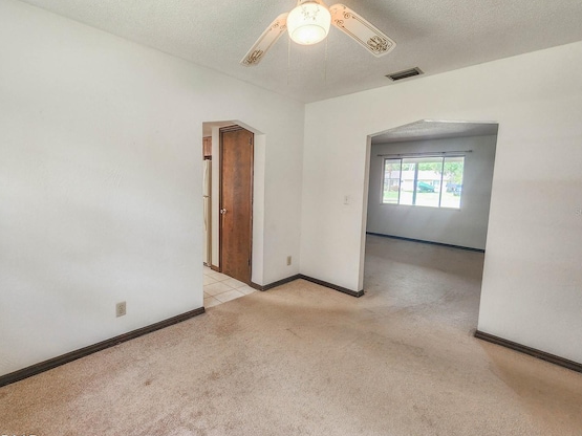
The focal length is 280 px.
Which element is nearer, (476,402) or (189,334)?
(476,402)

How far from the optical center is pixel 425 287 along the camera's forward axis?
154 inches

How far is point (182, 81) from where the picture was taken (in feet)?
8.14

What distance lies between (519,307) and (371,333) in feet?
4.07

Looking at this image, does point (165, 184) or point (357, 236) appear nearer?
point (165, 184)

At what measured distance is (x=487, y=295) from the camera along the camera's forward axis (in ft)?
8.71

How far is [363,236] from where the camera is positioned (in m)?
3.45

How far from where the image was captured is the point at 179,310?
2721 mm

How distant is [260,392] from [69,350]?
57.6 inches

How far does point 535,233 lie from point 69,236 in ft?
11.8

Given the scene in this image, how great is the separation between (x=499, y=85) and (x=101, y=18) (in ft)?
10.2

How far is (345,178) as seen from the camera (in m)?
3.49

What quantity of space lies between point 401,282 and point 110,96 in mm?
4003

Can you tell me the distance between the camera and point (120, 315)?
7.59ft

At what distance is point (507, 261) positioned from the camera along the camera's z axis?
2536mm

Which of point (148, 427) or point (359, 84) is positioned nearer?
point (148, 427)

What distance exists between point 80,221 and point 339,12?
2.17 meters

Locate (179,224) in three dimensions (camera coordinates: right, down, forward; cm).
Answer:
(-106, 6, 263)

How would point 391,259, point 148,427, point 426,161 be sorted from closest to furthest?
point 148,427, point 391,259, point 426,161

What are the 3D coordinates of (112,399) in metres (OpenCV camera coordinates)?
(-1.11, 1.13, 1.74)

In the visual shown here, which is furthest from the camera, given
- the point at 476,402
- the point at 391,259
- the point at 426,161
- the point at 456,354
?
the point at 426,161

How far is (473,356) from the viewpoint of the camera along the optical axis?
94.2 inches

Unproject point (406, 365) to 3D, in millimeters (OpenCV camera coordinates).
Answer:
(872, 1121, 2231)
